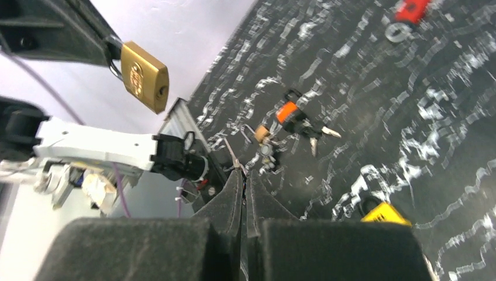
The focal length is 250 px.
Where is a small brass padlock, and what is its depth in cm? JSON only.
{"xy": [145, 72], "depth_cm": 15.4}
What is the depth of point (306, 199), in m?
0.421
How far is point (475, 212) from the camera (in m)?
0.278
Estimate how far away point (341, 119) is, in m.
0.423
